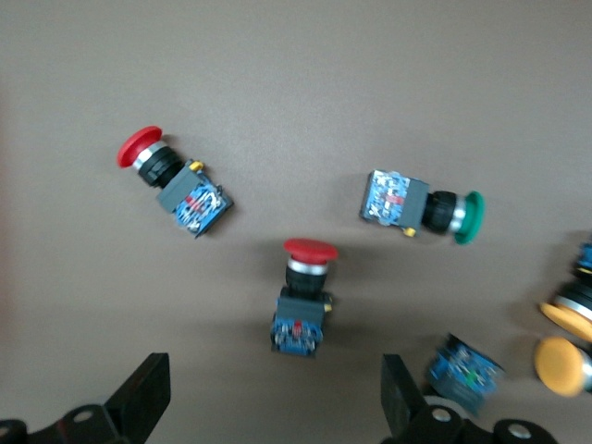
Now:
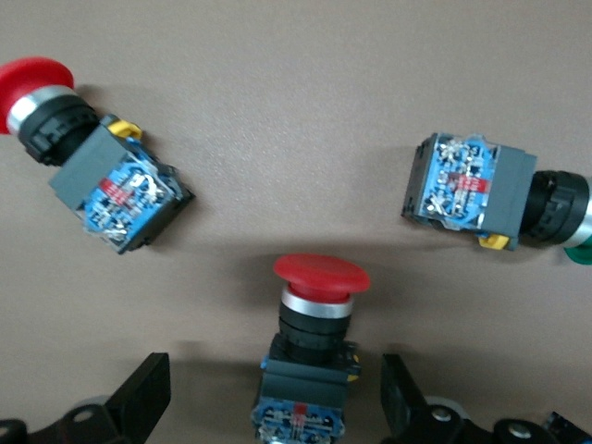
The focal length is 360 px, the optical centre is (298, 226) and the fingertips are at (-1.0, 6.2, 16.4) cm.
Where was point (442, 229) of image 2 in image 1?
[380, 224]
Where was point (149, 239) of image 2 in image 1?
[208, 229]
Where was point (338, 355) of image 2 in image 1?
[319, 295]
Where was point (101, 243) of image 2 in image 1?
[184, 233]
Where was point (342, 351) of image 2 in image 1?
[322, 293]
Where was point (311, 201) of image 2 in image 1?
[304, 206]
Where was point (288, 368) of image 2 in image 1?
[291, 301]
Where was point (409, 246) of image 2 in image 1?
[363, 234]
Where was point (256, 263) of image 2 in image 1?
[271, 244]
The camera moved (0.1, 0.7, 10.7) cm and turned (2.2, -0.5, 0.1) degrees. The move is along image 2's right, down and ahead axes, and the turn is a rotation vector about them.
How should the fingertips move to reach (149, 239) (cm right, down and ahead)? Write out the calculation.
Same point in image 1: (208, 229)
Lens distortion: small
Corrected for the turn = (208, 229) rotated by (-2.2, 0.5, -0.1) degrees = (211, 243)
Parallax in x = 211 - 149 = 62 px
Pixels from centre = 211 - 298 = -87 px
Depth = (focal length * move right - pixels from centre * move ahead) / parallax = (360 * 0.1 - (-87) * 10.7) / 62 = (36 - (-930.9)) / 62 = 966.9 / 62 = 15.6 cm
Right of the camera = (x - centre x) * depth / focal length = (149 - 298) * 15.6 / 360 = -6.5 cm
Down from the camera = (y - centre y) * depth / focal length = (239 - 226) * 15.6 / 360 = 0.6 cm
Offset = (right, down, depth) - fingertips = (-6.5, 0.6, 15.6) - (-1.0, 6.2, 16.4) = (-5.5, -5.6, -0.8) cm
If I closed now, would that point be between the fingertips? no
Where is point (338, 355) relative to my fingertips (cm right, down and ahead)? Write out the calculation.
Same point in image 1: (319, 295)
Lens distortion: small
Corrected for the turn = (319, 295) rotated by (-2.2, 0.5, -0.1) degrees = (322, 309)
Parallax in y = 309 - 355 = -46 px
Pixels from centre = 309 - 226 = 83 px
Depth = (focal length * move down - pixels from centre * move ahead) / parallax = (360 * 0.7 - 83 * 10.7) / (-46) = (252 - 888.1) / (-46) = -636.1 / (-46) = 13.8 cm
Right of the camera = (x - centre x) * depth / focal length = (338 - 298) * 13.8 / 360 = 1.5 cm
Down from the camera = (y - centre y) * depth / focal length = (355 - 226) * 13.8 / 360 = 4.9 cm
Offset = (right, down, depth) - fingertips = (1.5, 4.9, 13.8) - (-1.0, 6.2, 16.4) = (2.5, -1.3, -2.6) cm
If I closed now, would that point be between the fingertips? maybe
